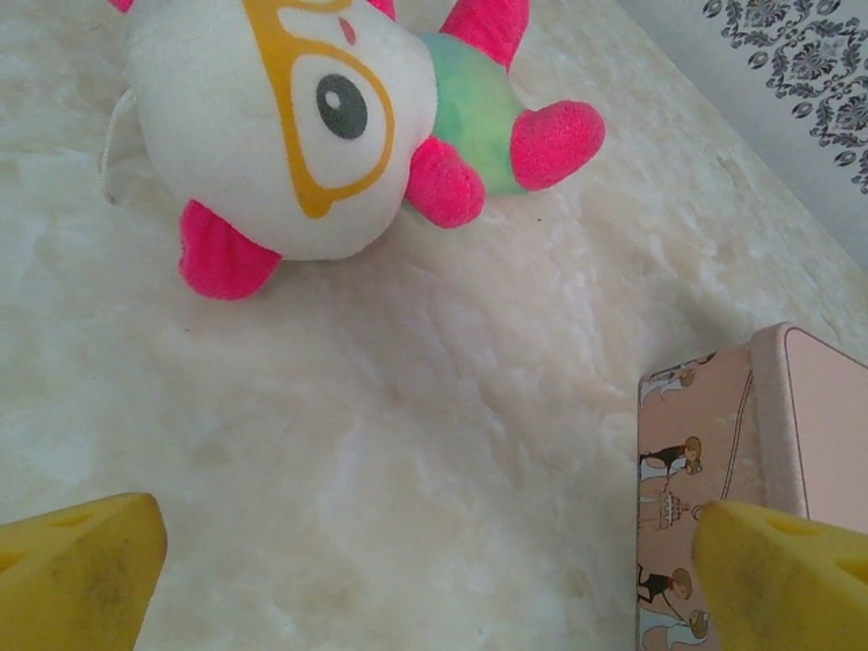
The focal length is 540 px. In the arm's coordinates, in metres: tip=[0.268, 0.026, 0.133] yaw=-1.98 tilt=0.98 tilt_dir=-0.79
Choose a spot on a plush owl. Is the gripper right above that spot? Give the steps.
Plush owl: pixel (271, 122)
Where the gripper would land: (264, 545)
Error right in the picture ~ -0.030 m
Error up in the picture ~ 0.123 m
Picture right, in the arm's axes = (cos(yaw), sin(yaw)) = (cos(-1.98), sin(-1.98)) = (-0.398, -0.917)
Picture up, in the arm's axes = (-sin(yaw), cos(yaw)) = (0.917, -0.398)
Move = error right * picture right + error up * picture up = -0.030 * (-0.398, -0.917) + 0.123 * (0.917, -0.398) = (0.125, -0.021) m
Goal = tip + move = (0.268, 0.026) + (0.125, -0.021) = (0.393, 0.005) m
Distance to move = sqrt(0.125**2 + (-0.021)**2) = 0.127 m
Lined up (within 0.02 m)? 0.127 >= 0.02, so no
